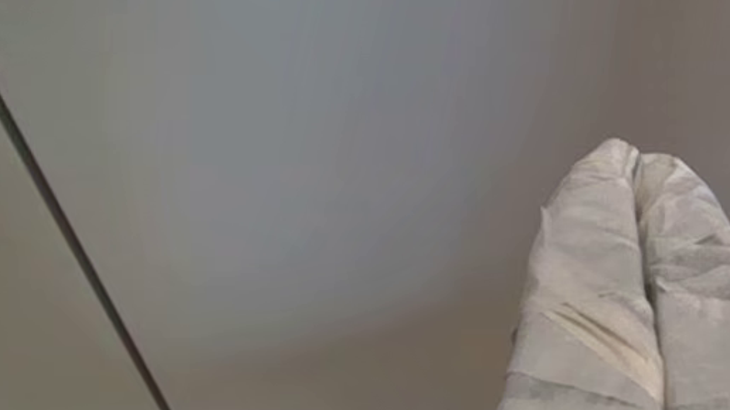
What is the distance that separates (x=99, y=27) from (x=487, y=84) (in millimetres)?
163

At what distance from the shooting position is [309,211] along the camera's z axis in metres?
0.448

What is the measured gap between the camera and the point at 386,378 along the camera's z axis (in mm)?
546

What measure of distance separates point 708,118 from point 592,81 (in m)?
0.087

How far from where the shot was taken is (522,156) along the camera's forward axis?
0.463 m

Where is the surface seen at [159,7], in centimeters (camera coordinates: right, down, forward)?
(-7.3, -7.2, 36.5)

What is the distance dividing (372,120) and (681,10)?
0.158 metres

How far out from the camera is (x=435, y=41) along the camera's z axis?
406 mm

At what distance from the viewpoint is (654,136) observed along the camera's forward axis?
48.1 centimetres

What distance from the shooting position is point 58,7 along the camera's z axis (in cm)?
35.5

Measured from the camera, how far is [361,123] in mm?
423

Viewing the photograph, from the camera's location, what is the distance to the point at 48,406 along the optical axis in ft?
1.585

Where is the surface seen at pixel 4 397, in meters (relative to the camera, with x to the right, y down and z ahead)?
(-0.164, 0.091, 0.472)

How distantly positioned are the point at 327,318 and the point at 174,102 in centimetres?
15.6

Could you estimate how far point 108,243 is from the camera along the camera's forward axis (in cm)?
42.9

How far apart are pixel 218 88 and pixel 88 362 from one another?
161 millimetres

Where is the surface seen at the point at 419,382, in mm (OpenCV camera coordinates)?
(33, 106, 559)

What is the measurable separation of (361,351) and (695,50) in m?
0.242
